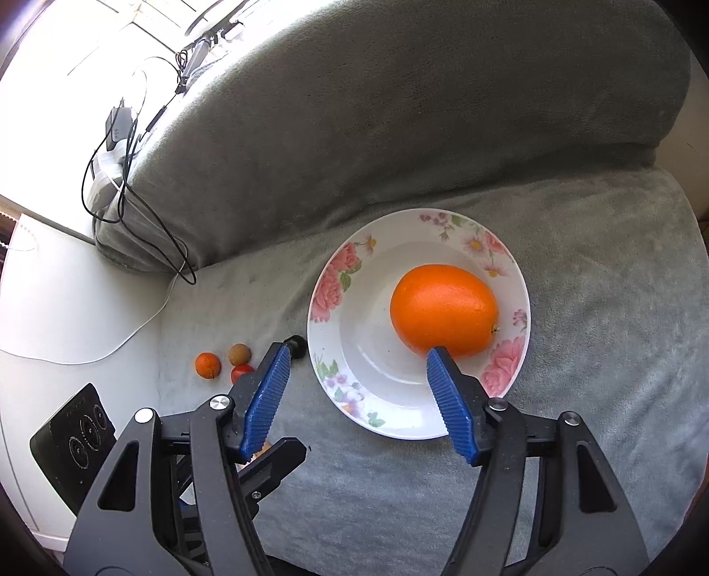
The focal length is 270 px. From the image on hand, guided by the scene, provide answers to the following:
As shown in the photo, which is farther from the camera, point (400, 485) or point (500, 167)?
point (500, 167)

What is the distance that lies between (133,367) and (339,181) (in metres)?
0.52

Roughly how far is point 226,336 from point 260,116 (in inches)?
11.15

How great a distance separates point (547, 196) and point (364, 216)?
7.50 inches

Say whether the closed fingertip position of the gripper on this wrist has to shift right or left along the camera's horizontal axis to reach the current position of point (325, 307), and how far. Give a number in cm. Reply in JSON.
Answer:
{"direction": "left", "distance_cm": 2.9}

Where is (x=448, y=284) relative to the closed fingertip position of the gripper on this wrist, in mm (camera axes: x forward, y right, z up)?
(29, 55, 33)

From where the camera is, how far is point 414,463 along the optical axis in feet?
0.61

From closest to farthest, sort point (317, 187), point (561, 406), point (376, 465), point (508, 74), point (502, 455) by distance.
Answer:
point (502, 455) < point (508, 74) < point (561, 406) < point (376, 465) < point (317, 187)

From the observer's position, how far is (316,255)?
29.3cm

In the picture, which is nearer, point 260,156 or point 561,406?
point 561,406

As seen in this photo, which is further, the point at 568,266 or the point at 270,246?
the point at 270,246

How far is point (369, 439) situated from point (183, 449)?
187 millimetres

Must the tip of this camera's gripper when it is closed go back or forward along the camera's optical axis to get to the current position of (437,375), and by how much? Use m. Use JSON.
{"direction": "back", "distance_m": 0.028}

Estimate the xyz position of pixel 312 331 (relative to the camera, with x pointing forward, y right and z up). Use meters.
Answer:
(0.235, -0.038, -0.046)

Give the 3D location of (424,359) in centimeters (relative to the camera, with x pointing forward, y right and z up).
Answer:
(20.8, 5.5, -6.4)

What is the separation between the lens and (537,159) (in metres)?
0.19

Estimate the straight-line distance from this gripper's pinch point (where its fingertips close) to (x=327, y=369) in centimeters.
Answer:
10.4

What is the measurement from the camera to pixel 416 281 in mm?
174

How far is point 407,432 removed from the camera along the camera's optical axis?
174mm

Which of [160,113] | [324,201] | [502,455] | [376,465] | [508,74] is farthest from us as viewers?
[160,113]

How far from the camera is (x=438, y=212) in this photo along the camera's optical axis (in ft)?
0.68

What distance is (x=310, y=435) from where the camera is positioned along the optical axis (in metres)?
0.24

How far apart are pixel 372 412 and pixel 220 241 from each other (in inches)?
12.59

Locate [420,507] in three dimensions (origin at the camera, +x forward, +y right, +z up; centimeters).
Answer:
(16.6, 5.5, -19.4)

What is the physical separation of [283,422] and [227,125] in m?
0.29

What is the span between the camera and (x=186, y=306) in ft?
1.35

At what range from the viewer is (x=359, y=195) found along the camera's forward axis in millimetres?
277
